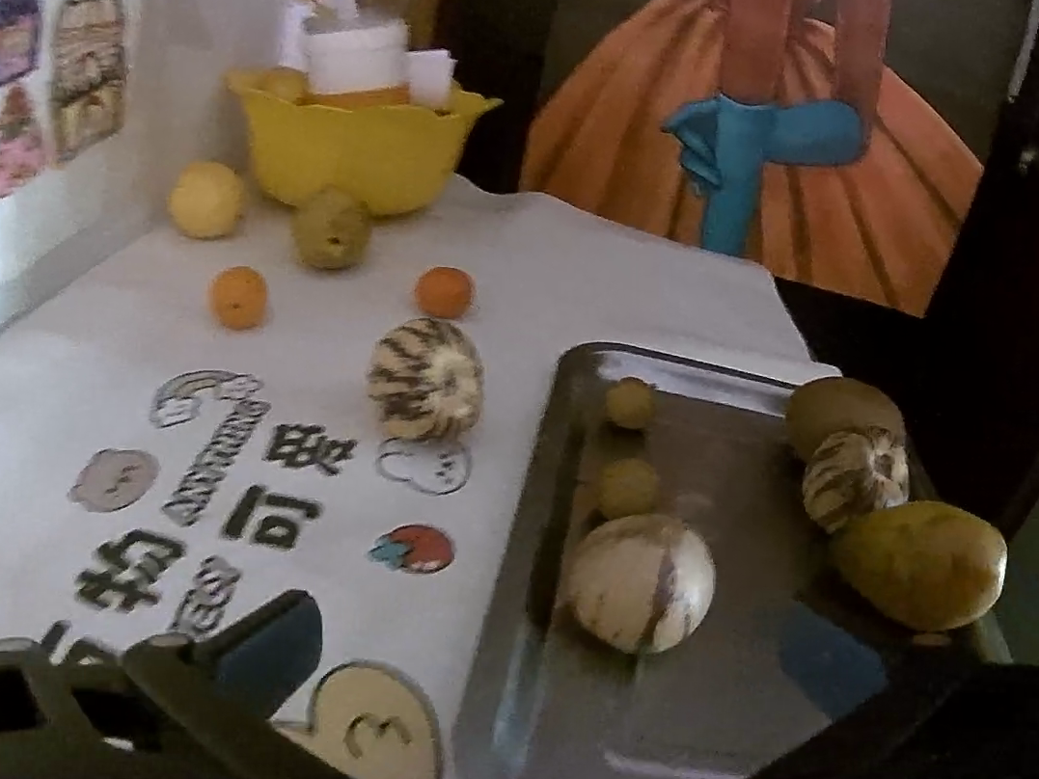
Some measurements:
Operator: Looking at the picture, what's the actual width of the striped melon @ x=427, y=376? Reply in plain English.
Robot: Just about 4.9 cm.
Operator: Depth to the metal tray @ x=556, y=711, please. Reply in plain English.
Robot: The camera is 21.2 cm from the metal tray @ x=556, y=711.
Operator: How far off is the yellow fruit @ x=207, y=193 from the metal tray @ x=556, y=711? Reply in plain English.
Robot: Approximately 40.8 cm.
Operator: Out of the striped melon @ x=427, y=376 and the yellow fruit @ x=207, y=193, which is closer in? Reply in plain English.
Robot: The striped melon.
